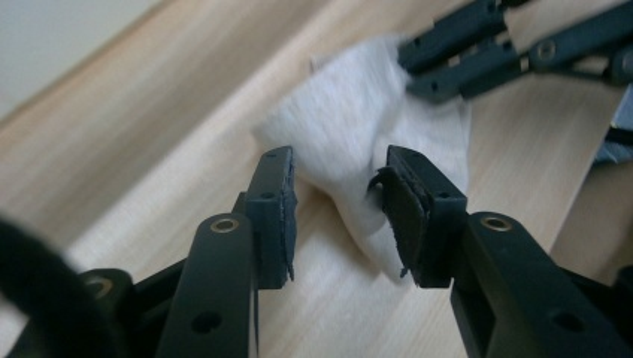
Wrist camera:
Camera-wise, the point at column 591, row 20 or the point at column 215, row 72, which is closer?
The point at column 591, row 20
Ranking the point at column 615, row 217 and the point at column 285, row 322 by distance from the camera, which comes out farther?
The point at column 615, row 217
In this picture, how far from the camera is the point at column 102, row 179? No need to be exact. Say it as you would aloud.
Five inches
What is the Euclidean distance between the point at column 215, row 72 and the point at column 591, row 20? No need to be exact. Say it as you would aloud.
Five inches
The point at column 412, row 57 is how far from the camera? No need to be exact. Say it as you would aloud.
Five inches
